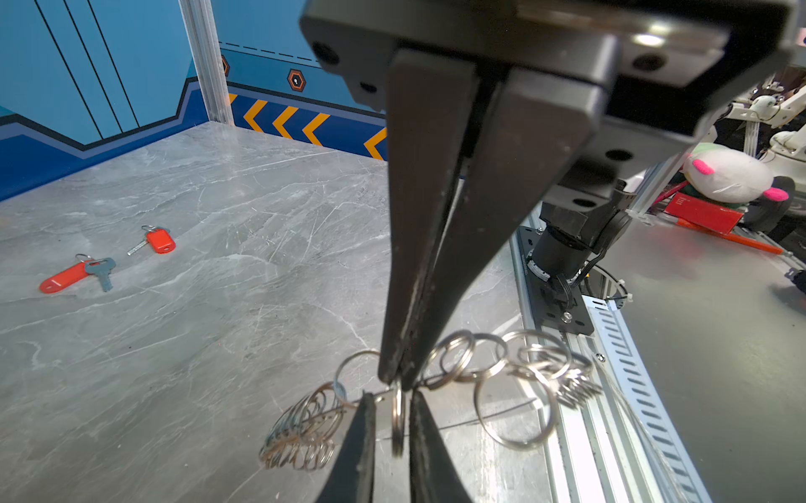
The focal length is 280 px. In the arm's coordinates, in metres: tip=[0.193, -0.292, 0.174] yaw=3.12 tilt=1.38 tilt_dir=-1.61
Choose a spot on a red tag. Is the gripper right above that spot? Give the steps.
Red tag: at (160, 242)
Spot straight below the gripper: (390, 409)
Gap right in the image ≈ -0.275 m
Gap up in the image ≈ 0.248 m
Image right, in the arm's axes = (cos(yaw), sin(yaw)) = (cos(3.12), sin(3.12)) = (-1.000, 0.022)
Image up, in the arm's axes = (-sin(yaw), cos(yaw)) = (-0.022, -1.000)
Move = gap right × image right + gap up × image up = -0.275 × (-1.000, 0.022) + 0.248 × (-0.022, -1.000) = (0.270, -0.254) m
Target = tip + move = (0.193, -0.292) + (0.270, -0.254) = (0.463, -0.546) m
Length of the move = √(0.270² + (-0.254)²) = 0.371 m
Lined up (within 0.02 m)? 0.371 ≥ 0.02, so no
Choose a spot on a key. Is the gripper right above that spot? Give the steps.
Key: at (99, 268)
Spot straight below the gripper: (390, 409)
Gap right in the image ≈ -0.311 m
Gap up in the image ≈ 0.197 m
Image right, in the arm's axes = (cos(yaw), sin(yaw)) = (cos(3.12), sin(3.12)) = (-1.000, 0.022)
Image up, in the arm's axes = (-sin(yaw), cos(yaw)) = (-0.022, -1.000)
Move = gap right × image right + gap up × image up = -0.311 × (-1.000, 0.022) + 0.197 × (-0.022, -1.000) = (0.307, -0.204) m
Target = tip + move = (0.193, -0.292) + (0.307, -0.204) = (0.500, -0.496) m
Length of the move = √(0.307² + (-0.204)²) = 0.369 m
Lined up (within 0.02 m)? 0.369 ≥ 0.02, so no
